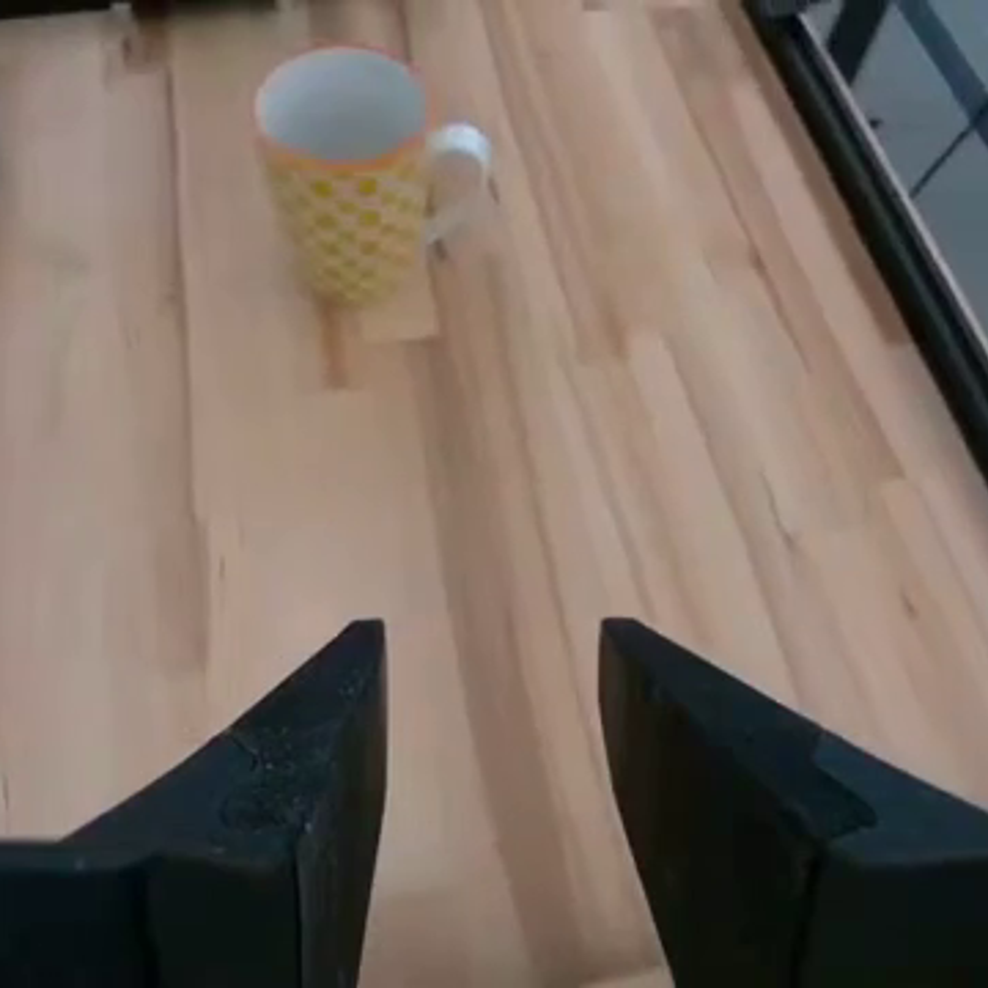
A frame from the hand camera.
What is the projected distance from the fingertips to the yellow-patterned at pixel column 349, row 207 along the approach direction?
335 mm
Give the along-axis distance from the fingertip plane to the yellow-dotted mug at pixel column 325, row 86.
371 mm
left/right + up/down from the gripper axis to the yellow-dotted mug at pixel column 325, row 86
left: 57 mm, up: 94 mm
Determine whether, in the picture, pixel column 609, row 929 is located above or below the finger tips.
below
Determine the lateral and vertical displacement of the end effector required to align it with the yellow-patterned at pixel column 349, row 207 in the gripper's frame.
left: 44 mm, up: 40 mm
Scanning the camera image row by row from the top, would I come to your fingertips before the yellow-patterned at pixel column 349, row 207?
no
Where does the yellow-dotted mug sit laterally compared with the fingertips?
left: 57 mm
